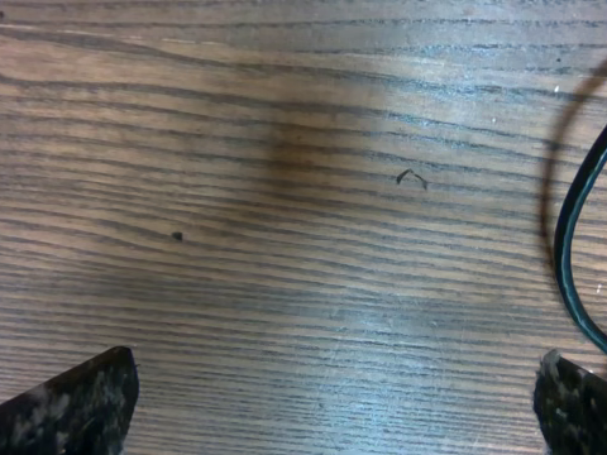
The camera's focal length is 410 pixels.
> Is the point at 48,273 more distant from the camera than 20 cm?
Nope.
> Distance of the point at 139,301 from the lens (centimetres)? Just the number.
14.2
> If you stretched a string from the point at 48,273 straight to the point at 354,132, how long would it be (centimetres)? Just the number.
11.1
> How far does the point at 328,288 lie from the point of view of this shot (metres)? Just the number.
0.134
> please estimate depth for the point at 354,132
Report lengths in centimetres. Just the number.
12.1
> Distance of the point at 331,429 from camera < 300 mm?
Yep.
